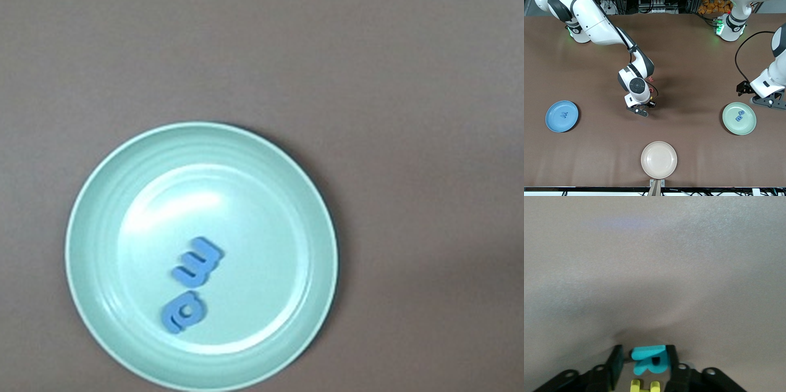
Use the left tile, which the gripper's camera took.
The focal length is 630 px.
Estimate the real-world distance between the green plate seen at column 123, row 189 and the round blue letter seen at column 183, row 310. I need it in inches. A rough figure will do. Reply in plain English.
The real-world distance between the green plate seen at column 123, row 189 and the round blue letter seen at column 183, row 310 is approximately 4 inches.
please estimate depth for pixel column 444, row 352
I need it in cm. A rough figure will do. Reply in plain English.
Along the camera's viewing axis, pixel column 444, row 352 is 47 centimetres out.
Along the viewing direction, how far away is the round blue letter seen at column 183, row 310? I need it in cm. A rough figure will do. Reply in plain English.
From where the picture was taken, the round blue letter seen at column 183, row 310 is about 48 centimetres away.
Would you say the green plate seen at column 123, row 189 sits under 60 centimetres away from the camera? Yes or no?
Yes.
